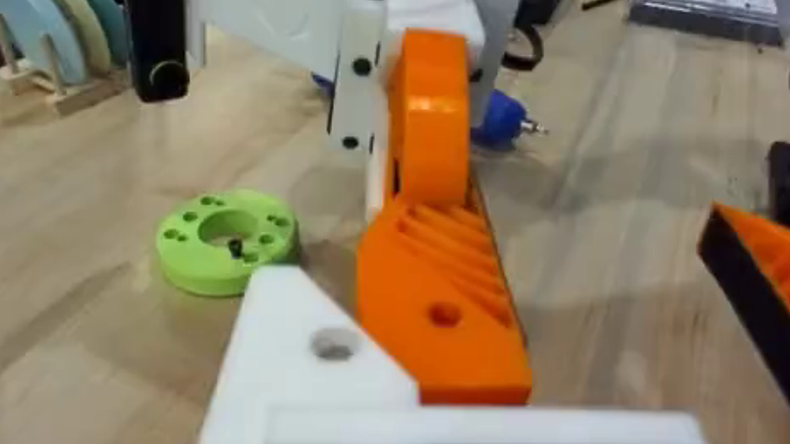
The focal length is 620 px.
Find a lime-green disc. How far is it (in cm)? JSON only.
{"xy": [226, 234], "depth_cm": 42.5}
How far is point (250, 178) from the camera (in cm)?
48.4
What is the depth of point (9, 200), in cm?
44.6
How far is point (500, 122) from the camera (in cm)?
51.6
